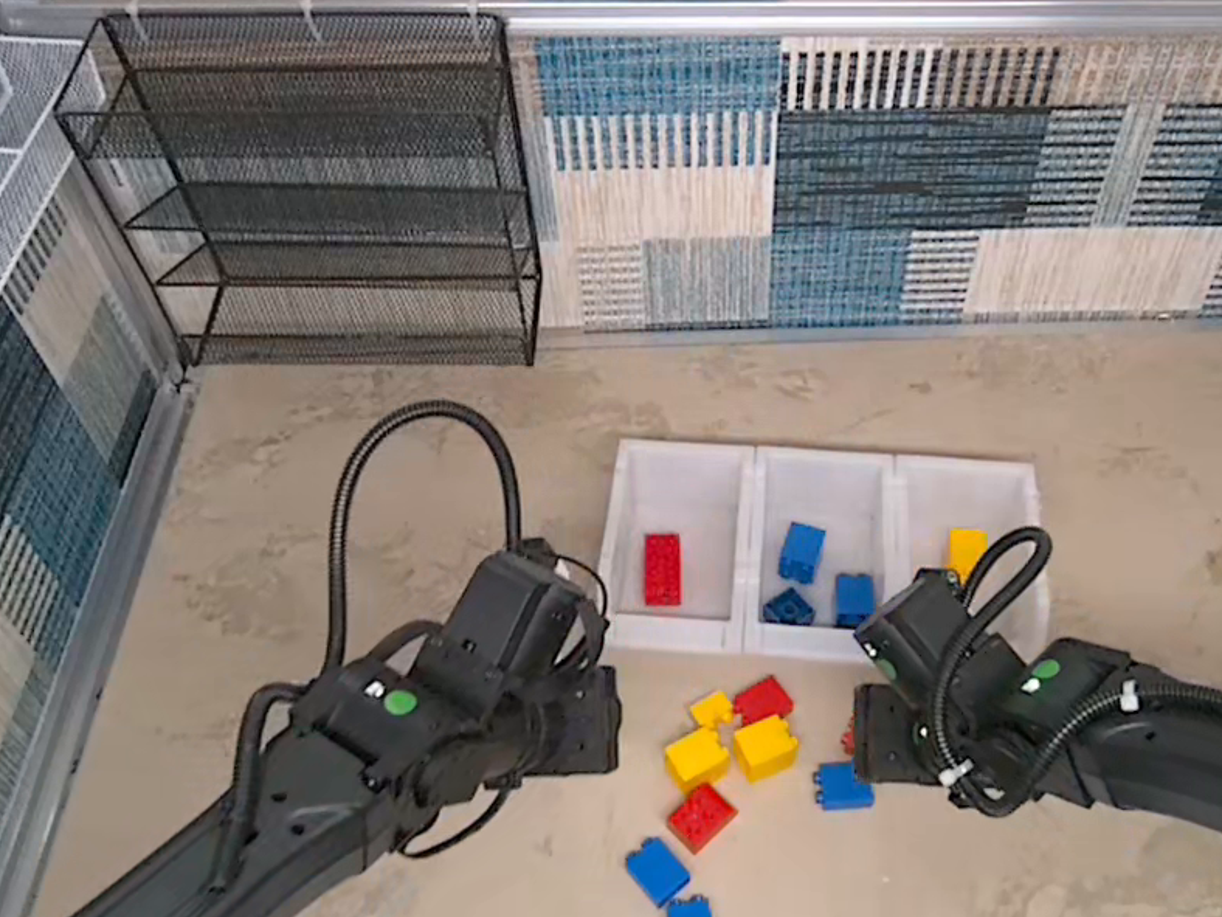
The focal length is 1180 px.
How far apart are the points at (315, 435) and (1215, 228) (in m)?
0.917
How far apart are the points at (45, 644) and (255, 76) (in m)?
0.530
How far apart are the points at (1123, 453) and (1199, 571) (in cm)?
14.1
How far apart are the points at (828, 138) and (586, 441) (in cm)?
36.6
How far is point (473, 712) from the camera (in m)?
0.608
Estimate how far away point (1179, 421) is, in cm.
114.6
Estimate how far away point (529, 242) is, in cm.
112.6
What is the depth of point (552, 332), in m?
1.246
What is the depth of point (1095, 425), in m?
1.149
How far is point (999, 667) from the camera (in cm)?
68.9
